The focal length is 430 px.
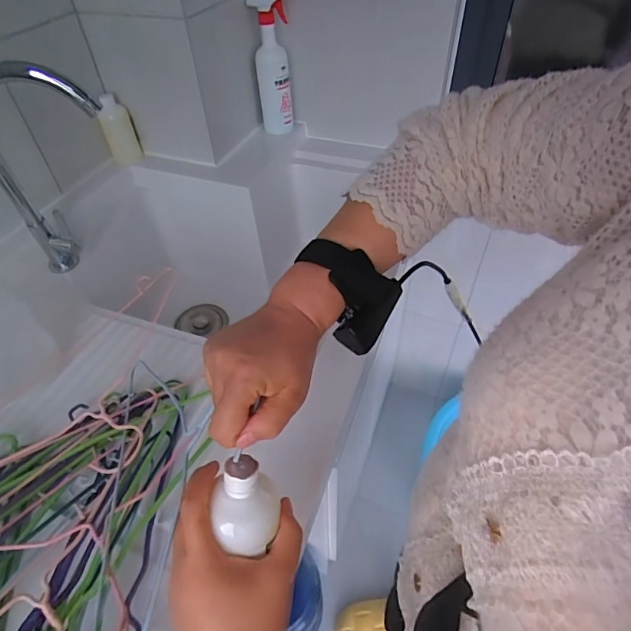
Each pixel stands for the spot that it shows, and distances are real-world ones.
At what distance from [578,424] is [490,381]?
42 millimetres

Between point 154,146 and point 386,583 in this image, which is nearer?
point 154,146

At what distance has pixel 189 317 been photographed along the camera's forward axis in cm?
90.9

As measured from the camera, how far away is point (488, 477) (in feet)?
0.703

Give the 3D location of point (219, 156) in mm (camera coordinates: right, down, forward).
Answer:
(-197, -326, 842)

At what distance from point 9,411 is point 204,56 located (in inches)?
25.01

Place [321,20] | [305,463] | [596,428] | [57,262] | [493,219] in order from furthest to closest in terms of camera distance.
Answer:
[305,463] → [321,20] → [57,262] → [493,219] → [596,428]

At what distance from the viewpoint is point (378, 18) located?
844 mm

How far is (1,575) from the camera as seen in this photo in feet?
1.388

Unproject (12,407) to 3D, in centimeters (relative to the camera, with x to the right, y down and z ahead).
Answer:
(-39.3, 11.7, 56.0)

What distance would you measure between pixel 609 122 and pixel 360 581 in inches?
53.12

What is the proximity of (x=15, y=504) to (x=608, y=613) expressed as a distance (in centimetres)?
50.4

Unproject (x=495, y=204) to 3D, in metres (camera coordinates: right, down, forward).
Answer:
(0.141, -0.088, 0.335)

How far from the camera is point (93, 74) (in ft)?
2.474

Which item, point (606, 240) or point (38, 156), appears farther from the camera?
point (38, 156)

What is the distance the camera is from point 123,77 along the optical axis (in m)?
0.755

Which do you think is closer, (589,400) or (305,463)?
(589,400)

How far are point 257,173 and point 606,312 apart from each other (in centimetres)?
82.2

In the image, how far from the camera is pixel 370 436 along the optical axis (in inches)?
58.35

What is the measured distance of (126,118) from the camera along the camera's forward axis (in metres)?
0.823

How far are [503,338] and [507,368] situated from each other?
0.023 metres

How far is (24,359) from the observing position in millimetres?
565

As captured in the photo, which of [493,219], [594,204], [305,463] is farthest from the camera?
[305,463]
